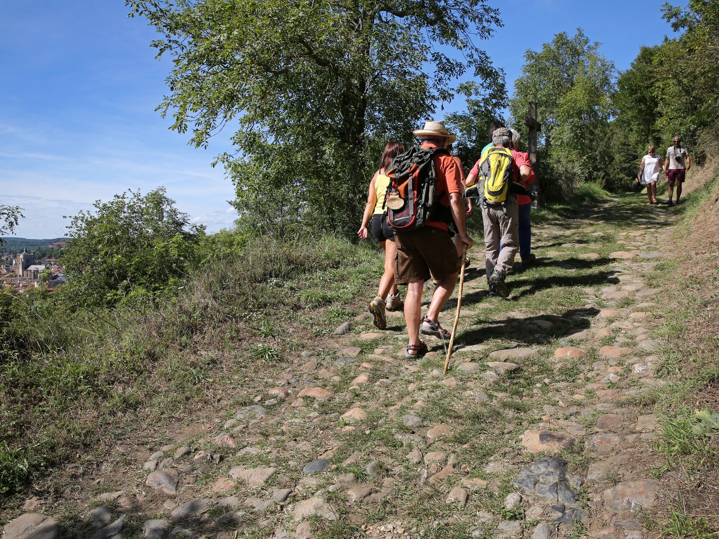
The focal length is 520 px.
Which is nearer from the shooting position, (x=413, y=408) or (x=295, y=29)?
(x=413, y=408)

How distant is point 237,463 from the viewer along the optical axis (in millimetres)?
3540

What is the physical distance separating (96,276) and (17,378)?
11.7m

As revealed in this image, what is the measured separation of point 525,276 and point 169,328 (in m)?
4.81

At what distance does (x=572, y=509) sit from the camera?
263cm

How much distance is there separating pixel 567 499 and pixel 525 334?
2.73 metres

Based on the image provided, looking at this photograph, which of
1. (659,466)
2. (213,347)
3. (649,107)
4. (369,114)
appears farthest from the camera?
(649,107)

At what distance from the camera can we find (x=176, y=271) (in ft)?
45.3

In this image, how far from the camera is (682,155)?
1321cm

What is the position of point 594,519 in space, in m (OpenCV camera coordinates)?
(1.15, 1.22, 2.51)

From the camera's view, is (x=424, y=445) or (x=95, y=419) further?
(x=95, y=419)

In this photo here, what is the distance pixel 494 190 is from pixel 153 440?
4504 mm

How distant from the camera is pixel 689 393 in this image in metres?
3.19

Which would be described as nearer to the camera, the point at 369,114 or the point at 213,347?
the point at 213,347

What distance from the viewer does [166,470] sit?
141 inches

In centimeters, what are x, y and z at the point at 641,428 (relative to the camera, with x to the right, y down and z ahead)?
(172, 97, 313)

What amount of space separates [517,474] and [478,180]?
4391mm

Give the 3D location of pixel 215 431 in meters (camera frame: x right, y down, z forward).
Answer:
(-1.11, 1.25, 4.07)

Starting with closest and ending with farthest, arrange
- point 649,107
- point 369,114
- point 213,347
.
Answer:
point 213,347
point 369,114
point 649,107

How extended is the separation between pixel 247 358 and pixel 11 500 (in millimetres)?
2332

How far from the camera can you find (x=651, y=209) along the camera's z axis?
44.7 feet

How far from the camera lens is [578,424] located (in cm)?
343

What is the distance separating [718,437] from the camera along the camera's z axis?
8.68 feet
